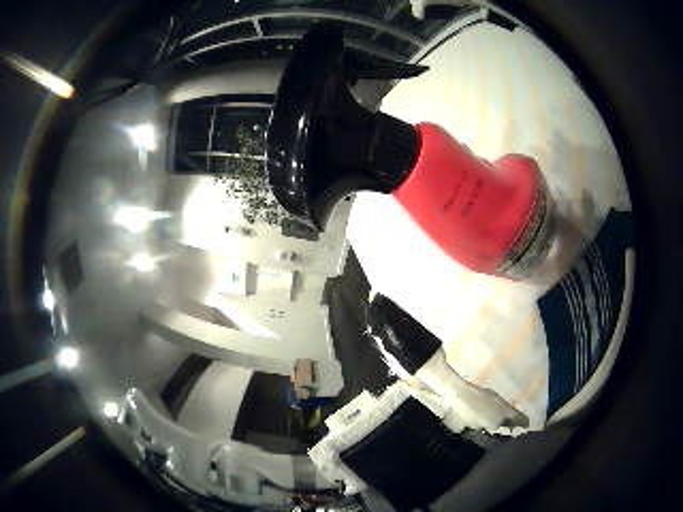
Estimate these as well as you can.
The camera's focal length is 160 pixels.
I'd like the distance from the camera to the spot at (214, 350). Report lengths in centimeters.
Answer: Approximately 219.2 cm.
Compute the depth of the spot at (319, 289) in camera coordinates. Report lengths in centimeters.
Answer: 364.1 cm, roughly.
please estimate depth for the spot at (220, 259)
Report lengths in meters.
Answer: The depth is 3.010 m.
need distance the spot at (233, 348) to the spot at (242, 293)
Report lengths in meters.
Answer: ~1.393 m
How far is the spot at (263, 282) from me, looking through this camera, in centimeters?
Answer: Roughly 335.2 cm from the viewpoint.
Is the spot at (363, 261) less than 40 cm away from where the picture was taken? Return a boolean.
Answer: False
